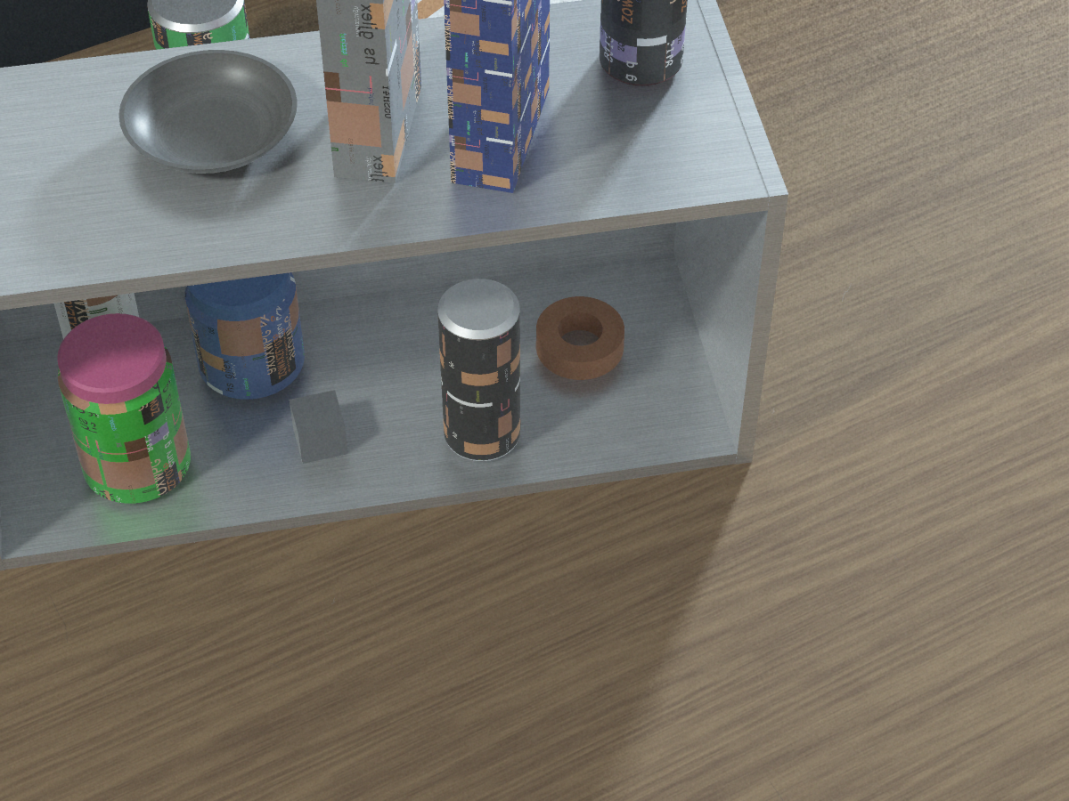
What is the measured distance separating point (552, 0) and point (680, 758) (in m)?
0.675

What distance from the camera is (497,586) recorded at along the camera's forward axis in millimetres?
1349

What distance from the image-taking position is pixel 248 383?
1.416m

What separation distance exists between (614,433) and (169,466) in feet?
1.000

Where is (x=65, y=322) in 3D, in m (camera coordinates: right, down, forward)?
(-0.314, -0.052, 1.366)

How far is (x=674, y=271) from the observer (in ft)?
4.978

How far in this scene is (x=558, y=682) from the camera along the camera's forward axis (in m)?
1.302

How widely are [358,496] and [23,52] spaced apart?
0.685m

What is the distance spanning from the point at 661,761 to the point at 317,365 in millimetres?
392

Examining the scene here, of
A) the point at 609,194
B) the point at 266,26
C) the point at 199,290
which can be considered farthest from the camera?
the point at 266,26

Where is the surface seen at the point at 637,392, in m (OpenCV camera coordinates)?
(0.073, -0.006, 1.442)

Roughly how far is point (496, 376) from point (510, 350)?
0.072ft

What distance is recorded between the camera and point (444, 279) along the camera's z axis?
4.941 feet

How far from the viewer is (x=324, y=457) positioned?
4.600ft

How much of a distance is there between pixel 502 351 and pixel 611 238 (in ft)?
0.728

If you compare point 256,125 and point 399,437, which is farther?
point 399,437

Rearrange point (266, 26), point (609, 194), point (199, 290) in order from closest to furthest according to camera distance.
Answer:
1. point (609, 194)
2. point (199, 290)
3. point (266, 26)

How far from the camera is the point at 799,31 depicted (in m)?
1.711

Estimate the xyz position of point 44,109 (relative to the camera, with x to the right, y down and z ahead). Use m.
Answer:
(-0.303, -0.180, 1.265)

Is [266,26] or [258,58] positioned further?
[266,26]

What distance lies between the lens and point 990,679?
1.304m

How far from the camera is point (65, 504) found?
1378 millimetres

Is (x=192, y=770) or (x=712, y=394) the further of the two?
(x=712, y=394)
